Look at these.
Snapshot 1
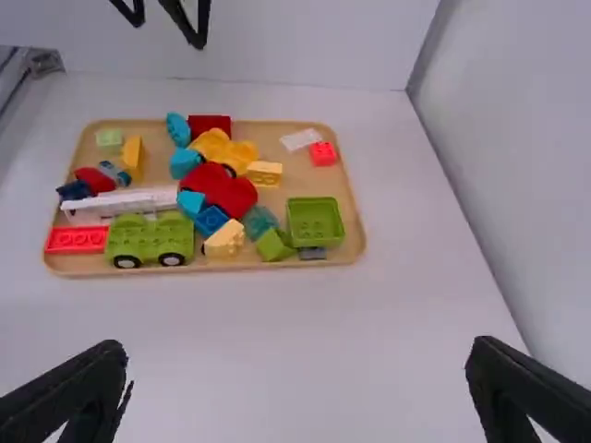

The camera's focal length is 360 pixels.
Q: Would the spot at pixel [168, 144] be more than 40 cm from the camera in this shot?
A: Yes
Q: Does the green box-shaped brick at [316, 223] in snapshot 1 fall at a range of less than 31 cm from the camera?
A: No
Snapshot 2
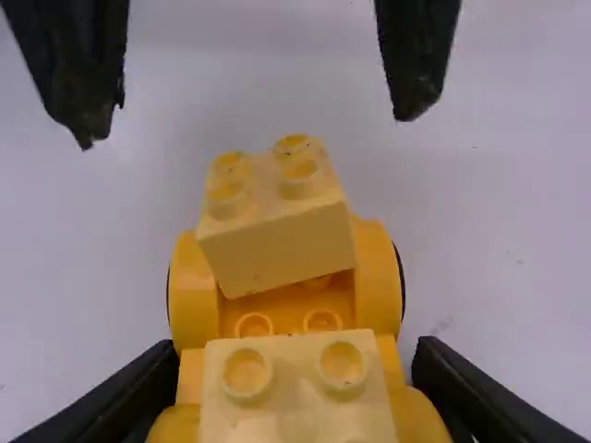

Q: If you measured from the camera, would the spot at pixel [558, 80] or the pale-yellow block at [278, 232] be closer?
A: The pale-yellow block at [278, 232]
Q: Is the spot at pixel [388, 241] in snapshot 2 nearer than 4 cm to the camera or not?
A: No
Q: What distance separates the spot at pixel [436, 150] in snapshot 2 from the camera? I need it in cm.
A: About 16.9 cm
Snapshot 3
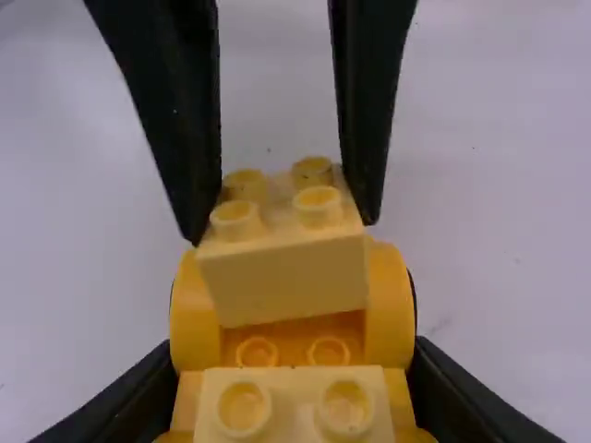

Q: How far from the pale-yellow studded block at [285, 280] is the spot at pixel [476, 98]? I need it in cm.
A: About 18.5 cm
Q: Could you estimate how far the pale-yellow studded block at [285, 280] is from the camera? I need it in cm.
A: About 7.0 cm
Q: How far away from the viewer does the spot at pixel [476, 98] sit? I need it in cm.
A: About 20.0 cm
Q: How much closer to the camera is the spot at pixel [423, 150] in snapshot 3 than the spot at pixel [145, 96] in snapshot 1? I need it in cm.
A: 43.6 cm
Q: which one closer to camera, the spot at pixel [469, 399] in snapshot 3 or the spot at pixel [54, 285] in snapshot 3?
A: The spot at pixel [469, 399] in snapshot 3
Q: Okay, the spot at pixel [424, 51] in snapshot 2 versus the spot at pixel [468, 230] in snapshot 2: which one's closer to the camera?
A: The spot at pixel [424, 51] in snapshot 2
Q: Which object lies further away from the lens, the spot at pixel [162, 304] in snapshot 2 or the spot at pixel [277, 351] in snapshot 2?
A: The spot at pixel [162, 304] in snapshot 2
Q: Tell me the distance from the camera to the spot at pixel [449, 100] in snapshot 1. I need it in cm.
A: About 61.9 cm
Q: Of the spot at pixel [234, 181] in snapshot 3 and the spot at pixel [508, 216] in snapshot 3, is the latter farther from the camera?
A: Yes
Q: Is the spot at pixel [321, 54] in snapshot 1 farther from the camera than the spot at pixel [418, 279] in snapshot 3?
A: Yes
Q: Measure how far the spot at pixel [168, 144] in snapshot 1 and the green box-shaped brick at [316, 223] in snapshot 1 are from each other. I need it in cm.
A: About 26.4 cm
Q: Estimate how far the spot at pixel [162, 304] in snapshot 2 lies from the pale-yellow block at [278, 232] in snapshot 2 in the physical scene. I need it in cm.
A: About 6.2 cm
